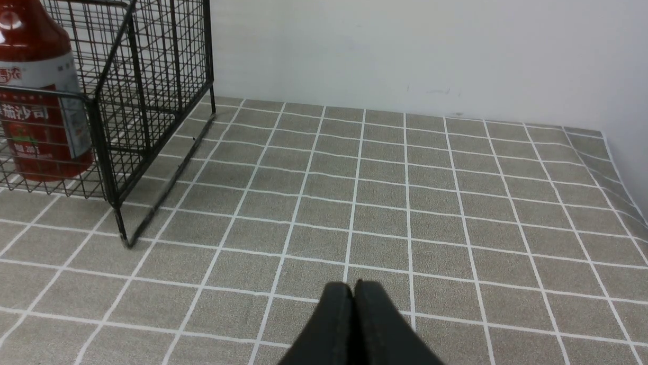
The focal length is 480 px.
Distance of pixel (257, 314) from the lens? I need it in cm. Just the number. 31.6
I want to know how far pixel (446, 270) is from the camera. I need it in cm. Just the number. 35.9
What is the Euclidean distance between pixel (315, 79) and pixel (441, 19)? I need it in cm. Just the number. 15.6
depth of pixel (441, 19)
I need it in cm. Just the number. 52.3
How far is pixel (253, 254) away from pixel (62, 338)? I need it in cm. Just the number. 13.1
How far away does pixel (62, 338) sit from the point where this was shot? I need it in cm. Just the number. 29.4
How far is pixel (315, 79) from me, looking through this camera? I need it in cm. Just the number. 57.3
